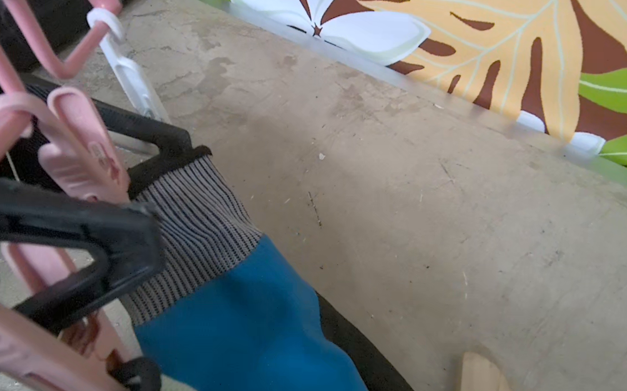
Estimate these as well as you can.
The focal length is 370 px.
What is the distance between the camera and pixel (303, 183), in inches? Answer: About 11.4 in
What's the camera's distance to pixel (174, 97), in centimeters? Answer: About 33.5 cm
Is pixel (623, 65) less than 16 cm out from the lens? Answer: No
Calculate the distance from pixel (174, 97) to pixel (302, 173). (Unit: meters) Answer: About 0.138 m
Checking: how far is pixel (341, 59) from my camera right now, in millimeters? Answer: About 386 mm
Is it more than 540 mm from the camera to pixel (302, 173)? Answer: No
